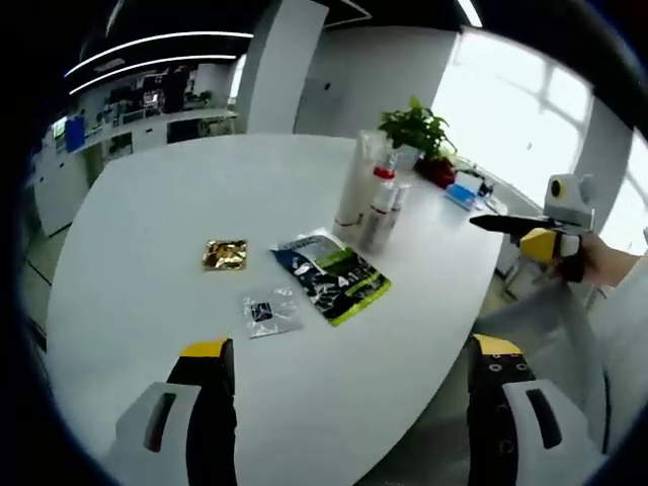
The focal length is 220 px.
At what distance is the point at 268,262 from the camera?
0.29m

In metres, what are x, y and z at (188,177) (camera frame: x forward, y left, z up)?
(0.424, 0.405, 0.186)

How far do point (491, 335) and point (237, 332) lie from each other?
1.118 ft

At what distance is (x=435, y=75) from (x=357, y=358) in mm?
2741

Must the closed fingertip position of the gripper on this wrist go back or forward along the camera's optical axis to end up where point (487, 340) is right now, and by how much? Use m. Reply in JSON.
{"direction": "back", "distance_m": 0.038}

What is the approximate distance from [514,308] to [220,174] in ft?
2.26

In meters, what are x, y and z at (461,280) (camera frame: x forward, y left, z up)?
(0.370, -0.225, -0.061)

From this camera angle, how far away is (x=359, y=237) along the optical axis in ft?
1.18

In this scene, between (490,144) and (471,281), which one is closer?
(471,281)

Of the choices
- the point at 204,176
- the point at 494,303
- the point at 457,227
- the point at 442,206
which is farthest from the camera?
the point at 494,303

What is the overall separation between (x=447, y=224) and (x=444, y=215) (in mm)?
75

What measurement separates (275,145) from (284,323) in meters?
0.81

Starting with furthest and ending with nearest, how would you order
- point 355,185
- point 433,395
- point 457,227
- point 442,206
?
point 442,206 > point 457,227 > point 355,185 > point 433,395

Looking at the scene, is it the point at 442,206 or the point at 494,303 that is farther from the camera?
the point at 494,303

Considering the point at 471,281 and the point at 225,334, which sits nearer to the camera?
the point at 225,334

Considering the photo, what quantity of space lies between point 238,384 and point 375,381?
0.14m

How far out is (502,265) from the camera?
1917 millimetres

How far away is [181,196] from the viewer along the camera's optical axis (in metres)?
0.35

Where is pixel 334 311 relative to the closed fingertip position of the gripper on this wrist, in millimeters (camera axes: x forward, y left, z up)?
(128, 10, -24)

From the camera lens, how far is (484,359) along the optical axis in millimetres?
71

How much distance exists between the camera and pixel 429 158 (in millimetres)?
966

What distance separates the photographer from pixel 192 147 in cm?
62.3

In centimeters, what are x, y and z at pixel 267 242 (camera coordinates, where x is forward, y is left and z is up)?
(32.0, 12.0, 1.1)

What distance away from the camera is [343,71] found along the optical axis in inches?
89.10

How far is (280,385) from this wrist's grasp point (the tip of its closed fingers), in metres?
0.11

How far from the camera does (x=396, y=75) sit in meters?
1.92

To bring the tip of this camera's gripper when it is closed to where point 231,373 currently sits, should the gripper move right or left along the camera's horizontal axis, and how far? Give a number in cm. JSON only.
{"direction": "left", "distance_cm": 5.4}
